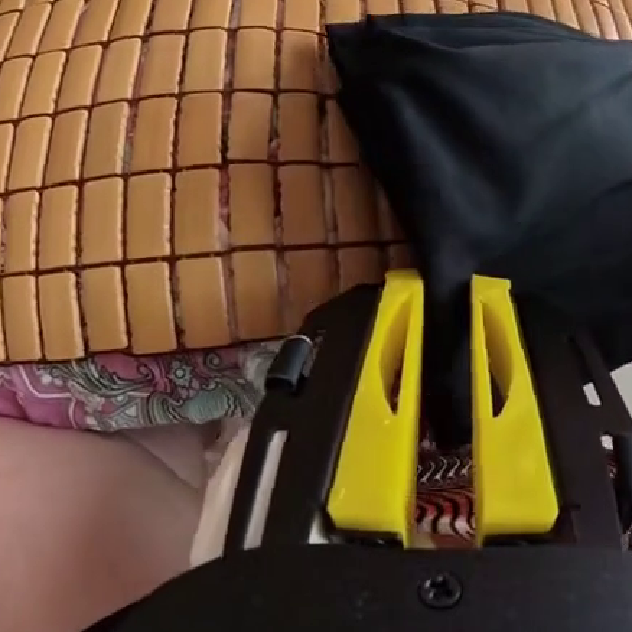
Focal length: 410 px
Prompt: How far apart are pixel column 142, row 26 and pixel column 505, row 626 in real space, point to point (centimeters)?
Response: 25.2 cm

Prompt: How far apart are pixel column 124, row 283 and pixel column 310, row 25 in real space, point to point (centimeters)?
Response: 14.9 cm

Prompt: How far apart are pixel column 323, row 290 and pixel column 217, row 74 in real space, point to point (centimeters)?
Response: 11.3 cm

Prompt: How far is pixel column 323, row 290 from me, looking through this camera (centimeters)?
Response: 17.4 cm

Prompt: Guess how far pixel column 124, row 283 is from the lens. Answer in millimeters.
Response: 169 mm

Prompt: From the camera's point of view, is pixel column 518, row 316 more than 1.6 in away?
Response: Yes

